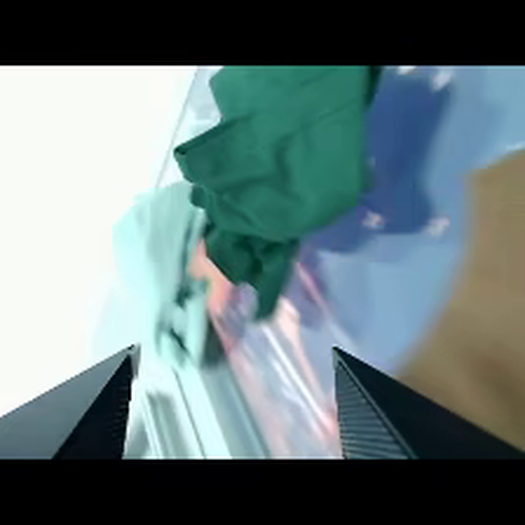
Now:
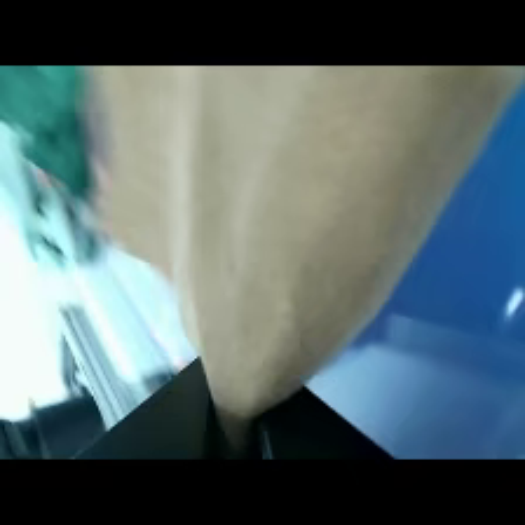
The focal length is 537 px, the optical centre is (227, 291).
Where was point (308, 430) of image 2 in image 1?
on the gripper
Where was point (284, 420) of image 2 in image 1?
on the gripper
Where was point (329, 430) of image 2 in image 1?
on the gripper
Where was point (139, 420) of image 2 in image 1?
on the gripper
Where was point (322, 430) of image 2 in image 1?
on the gripper
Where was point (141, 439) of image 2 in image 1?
on the gripper
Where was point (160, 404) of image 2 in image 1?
on the gripper
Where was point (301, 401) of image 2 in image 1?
on the gripper
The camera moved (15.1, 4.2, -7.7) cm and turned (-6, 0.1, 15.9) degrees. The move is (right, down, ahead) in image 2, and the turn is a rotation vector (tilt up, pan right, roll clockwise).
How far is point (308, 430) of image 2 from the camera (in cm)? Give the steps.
Match in image 1: it moves with the camera, so can't triangulate
Depth by eye ≈ 13.3 cm
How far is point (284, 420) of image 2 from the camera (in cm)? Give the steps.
Match in image 1: it moves with the camera, so can't triangulate
Depth by eye ≈ 13.9 cm
